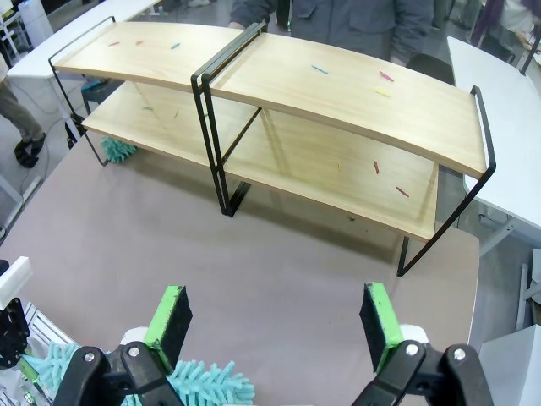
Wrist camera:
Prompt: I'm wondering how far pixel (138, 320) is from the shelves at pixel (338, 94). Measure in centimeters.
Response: 55.0 cm

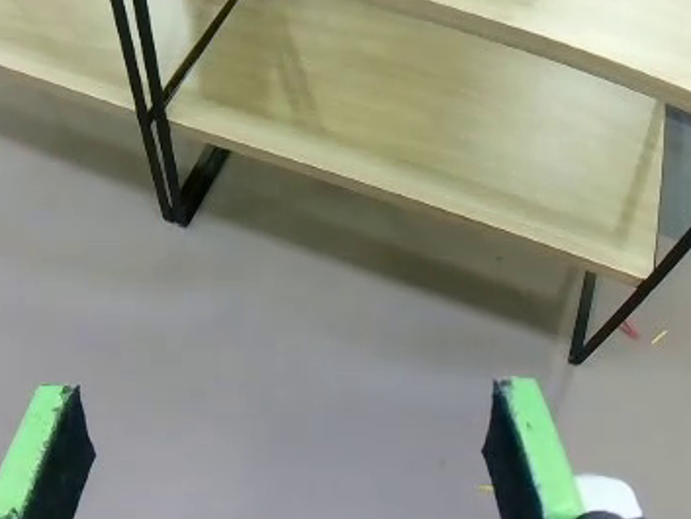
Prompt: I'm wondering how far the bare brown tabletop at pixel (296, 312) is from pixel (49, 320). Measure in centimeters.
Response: 22.8 cm

